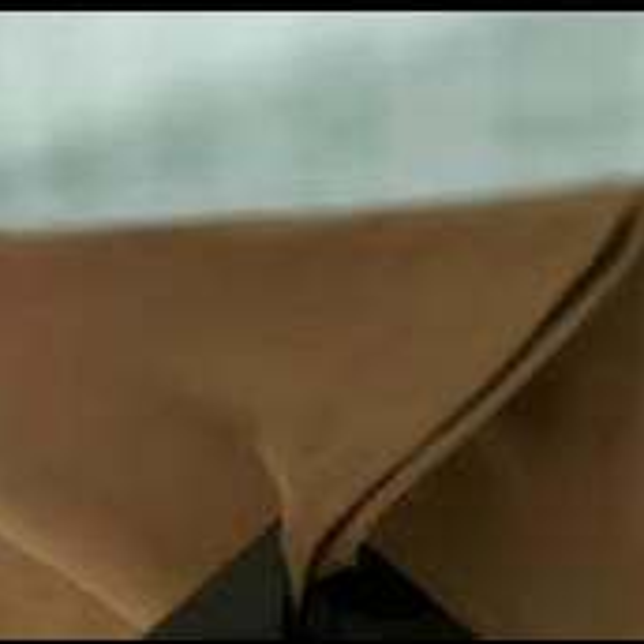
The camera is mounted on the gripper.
Out of point (503, 147) and point (237, 110), which one is the farther away?
Options: point (237, 110) | point (503, 147)

point (237, 110)

What distance is point (102, 65) from the camera at?
Options: 250 millimetres | 353 millimetres

353 millimetres

Q: distance between point (503, 147) and point (237, 110)?
Options: 106 millimetres | 71 millimetres

106 millimetres

